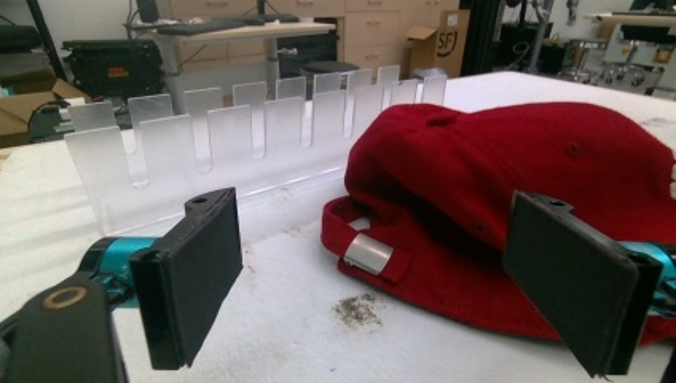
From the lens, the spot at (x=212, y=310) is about 82 millimetres away.
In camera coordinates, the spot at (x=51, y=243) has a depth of 210 millimetres.
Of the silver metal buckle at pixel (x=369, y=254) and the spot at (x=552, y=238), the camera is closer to the spot at (x=552, y=238).
